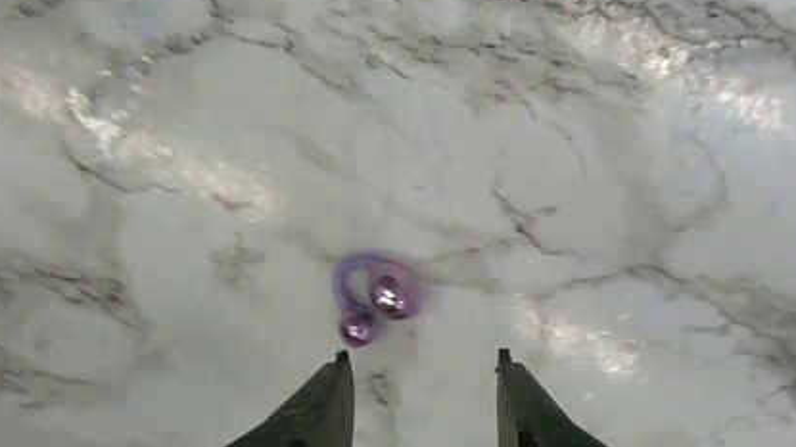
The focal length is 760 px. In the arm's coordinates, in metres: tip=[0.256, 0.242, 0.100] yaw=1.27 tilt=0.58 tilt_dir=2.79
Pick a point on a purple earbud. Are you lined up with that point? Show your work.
Purple earbud: at (396, 296)
Going straight down, the gripper lands at: (423, 264)
Error right in the picture ≈ -0.008 m
Error up in the picture ≈ -0.010 m
Picture right, in the arm's axes = (cos(yaw), sin(yaw)) = (cos(1.27), sin(1.27)) = (0.296, 0.955)
Picture up, in the arm's axes = (-sin(yaw), cos(yaw)) = (-0.955, 0.296)
Move = error right × picture right + error up × picture up = -0.008 × (0.296, 0.955) + (-0.010) × (-0.955, 0.296) = (0.007, -0.011) m
Target = tip + move = (0.256, 0.242) + (0.007, -0.011) = (0.263, 0.231) m
Length of the move = √(0.007² + (-0.011)²) = 0.013 m
Lined up (within 0.02 m)? 0.013 < 0.02, so yes
